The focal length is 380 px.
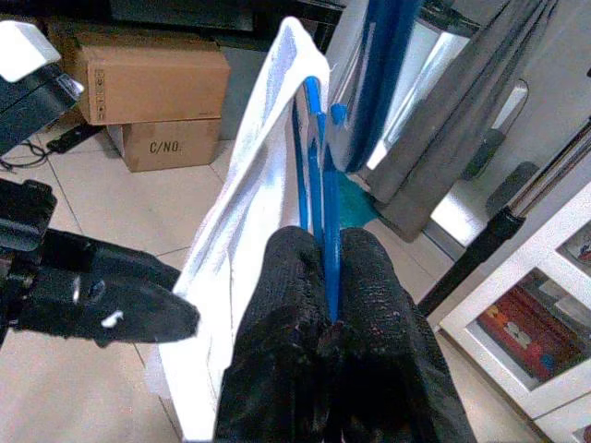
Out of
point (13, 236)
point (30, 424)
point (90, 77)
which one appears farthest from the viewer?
point (90, 77)

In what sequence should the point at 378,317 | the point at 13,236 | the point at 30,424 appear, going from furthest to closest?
1. the point at 30,424
2. the point at 13,236
3. the point at 378,317

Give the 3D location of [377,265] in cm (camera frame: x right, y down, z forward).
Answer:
(1.6, 0.9, 7.5)

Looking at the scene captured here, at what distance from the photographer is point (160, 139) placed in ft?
4.349

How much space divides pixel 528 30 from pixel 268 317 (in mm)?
1415

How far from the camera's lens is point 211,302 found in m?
0.172

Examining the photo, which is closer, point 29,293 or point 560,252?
point 29,293

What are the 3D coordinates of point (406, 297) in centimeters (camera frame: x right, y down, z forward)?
(2.1, 1.5, 7.1)

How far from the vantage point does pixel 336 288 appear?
0.074 metres

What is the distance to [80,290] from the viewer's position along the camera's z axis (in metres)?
0.160

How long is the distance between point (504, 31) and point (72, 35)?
1.330 metres

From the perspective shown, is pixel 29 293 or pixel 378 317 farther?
pixel 29 293

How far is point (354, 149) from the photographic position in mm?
62

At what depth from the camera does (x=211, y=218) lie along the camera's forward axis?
15.4 cm

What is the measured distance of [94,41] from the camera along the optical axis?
113.2 cm

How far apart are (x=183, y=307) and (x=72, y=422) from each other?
855 millimetres

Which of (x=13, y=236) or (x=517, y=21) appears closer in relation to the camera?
(x=13, y=236)

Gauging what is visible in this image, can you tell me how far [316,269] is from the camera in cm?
7.4

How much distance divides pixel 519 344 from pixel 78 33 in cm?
167.1

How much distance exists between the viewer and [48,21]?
115.7 centimetres

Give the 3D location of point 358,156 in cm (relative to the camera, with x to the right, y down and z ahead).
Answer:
(1.0, -1.0, 6.2)

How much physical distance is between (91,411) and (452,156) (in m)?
1.303
